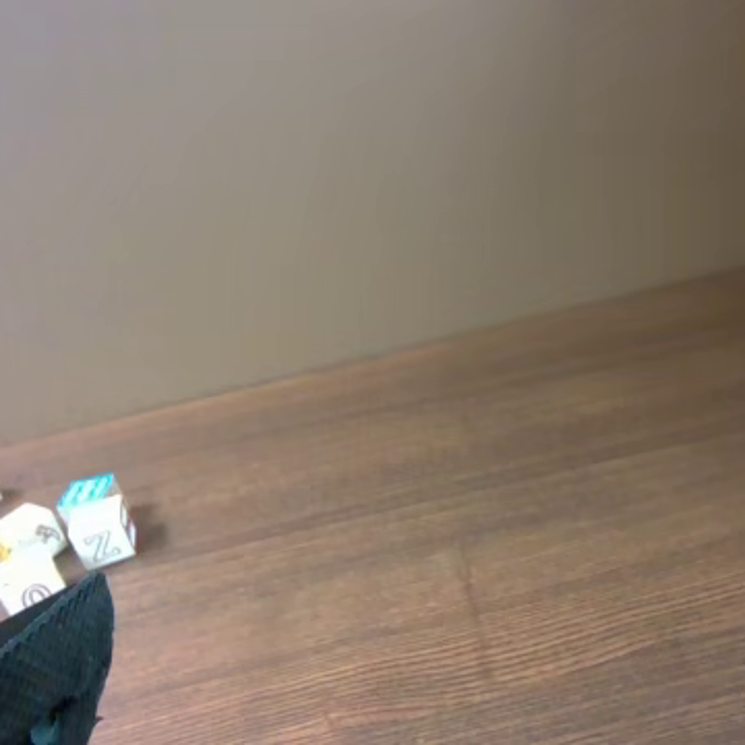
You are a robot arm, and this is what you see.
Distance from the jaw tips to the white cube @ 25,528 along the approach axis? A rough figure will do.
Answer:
0.27 m in the pointing direction.
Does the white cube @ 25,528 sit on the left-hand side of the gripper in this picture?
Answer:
Yep.
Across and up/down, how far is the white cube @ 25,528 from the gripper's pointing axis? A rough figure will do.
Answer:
It's 0.26 m left and 0.19 m down in the gripper's frame.
